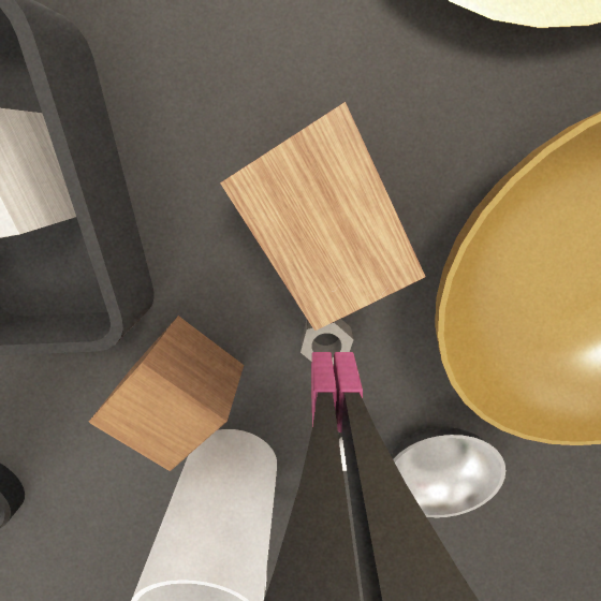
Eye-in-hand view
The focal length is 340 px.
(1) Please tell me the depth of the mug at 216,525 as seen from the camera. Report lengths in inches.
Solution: 8.4 inches
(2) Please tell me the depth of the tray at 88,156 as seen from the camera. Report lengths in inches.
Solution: 6.8 inches
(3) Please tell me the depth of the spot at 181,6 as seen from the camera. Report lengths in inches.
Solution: 6.7 inches
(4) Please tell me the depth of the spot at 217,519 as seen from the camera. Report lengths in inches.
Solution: 8.6 inches
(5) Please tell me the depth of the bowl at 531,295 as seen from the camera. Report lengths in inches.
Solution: 8.8 inches
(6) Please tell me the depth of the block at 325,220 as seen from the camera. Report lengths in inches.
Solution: 6.2 inches
